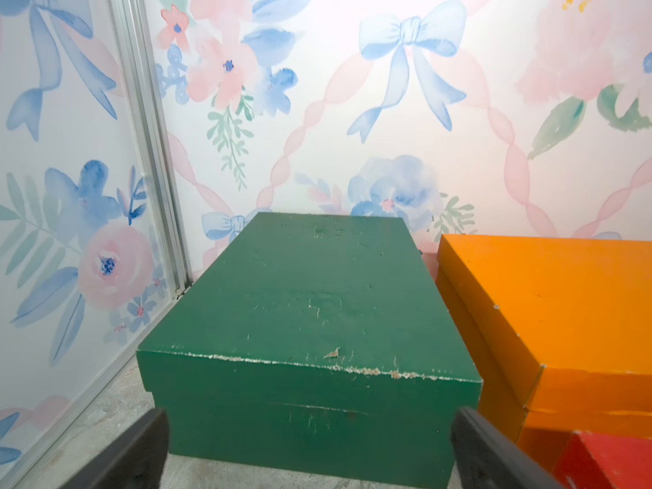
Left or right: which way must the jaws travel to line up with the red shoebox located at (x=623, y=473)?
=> Right.
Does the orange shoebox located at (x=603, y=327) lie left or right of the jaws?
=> Right.
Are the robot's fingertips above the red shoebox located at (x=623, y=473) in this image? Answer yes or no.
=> Yes.
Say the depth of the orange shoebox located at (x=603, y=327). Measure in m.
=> Approximately 0.240 metres.
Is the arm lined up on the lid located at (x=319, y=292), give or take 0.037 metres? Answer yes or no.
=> No.
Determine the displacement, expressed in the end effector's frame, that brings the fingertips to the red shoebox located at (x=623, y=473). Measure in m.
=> 0.149 metres to the right; 0.064 metres down; 0.019 metres forward.
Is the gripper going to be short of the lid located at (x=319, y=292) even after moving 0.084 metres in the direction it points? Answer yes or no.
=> Yes.
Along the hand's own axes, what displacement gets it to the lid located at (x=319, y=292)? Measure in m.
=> 0.007 metres to the right; 0.076 metres down; 0.177 metres forward.
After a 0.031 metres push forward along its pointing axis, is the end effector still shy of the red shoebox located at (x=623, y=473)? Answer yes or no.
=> No.
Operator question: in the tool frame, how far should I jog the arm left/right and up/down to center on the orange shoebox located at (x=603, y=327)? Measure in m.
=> 0.235 metres to the right; 0.072 metres down.
